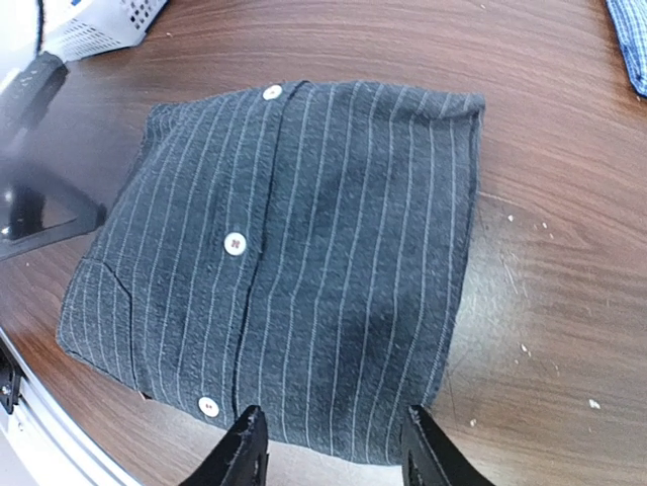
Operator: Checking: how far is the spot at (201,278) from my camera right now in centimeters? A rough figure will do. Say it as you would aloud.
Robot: Seventeen centimetres
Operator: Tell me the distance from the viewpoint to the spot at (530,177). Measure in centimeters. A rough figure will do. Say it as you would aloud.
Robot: Eighteen centimetres
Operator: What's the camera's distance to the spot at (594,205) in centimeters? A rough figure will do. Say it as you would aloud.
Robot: Seventeen centimetres
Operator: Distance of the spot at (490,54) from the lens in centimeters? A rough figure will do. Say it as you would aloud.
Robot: Twenty-one centimetres
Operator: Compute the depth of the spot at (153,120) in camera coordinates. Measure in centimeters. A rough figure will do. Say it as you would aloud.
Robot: Twenty-three centimetres
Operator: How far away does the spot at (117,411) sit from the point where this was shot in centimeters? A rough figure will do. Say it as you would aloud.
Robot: Twenty-two centimetres
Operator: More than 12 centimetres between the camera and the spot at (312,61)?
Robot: Yes
